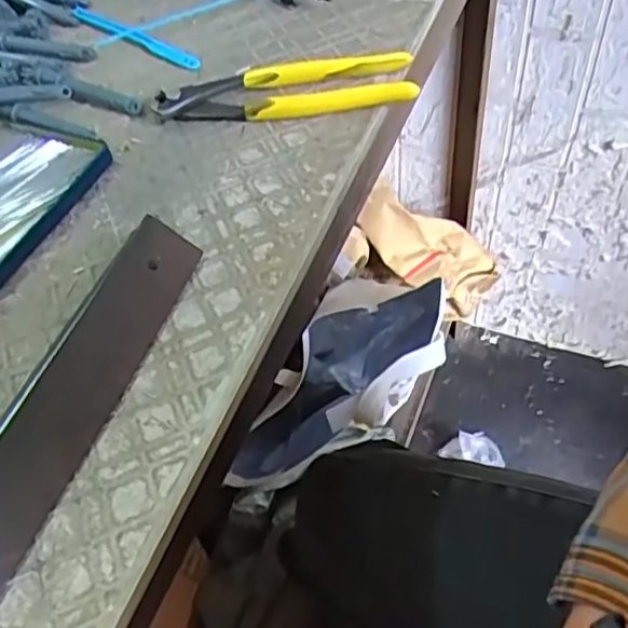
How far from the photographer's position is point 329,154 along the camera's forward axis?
0.39 m

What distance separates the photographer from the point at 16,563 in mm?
261

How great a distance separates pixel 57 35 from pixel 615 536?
0.50m

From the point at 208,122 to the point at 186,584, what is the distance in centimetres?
70.0

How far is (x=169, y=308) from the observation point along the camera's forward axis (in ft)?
1.09

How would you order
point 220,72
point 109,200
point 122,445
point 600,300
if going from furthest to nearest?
point 600,300, point 220,72, point 109,200, point 122,445

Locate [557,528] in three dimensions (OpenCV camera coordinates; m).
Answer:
(0.154, 0.136, 0.415)

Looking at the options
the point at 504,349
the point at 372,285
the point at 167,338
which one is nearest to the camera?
the point at 167,338

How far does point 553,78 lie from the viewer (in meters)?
0.78

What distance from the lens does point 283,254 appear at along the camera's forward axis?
13.61 inches

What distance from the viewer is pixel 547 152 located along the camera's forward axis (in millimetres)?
870

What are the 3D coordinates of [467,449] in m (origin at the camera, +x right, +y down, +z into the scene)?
(0.242, 0.213, 1.029)

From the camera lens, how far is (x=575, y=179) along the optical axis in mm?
887

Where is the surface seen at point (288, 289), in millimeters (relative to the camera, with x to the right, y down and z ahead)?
(-13, -12, 332)

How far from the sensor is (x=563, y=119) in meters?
0.82

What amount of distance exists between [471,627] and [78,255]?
0.34m

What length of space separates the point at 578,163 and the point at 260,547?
69.2 cm

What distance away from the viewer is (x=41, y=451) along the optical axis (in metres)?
0.28

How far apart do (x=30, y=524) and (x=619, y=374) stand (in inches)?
42.29

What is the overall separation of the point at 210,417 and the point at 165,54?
0.30 meters

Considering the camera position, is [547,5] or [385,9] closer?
[385,9]

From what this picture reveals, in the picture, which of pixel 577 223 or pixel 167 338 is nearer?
pixel 167 338

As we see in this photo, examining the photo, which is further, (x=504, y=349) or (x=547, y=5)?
(x=504, y=349)
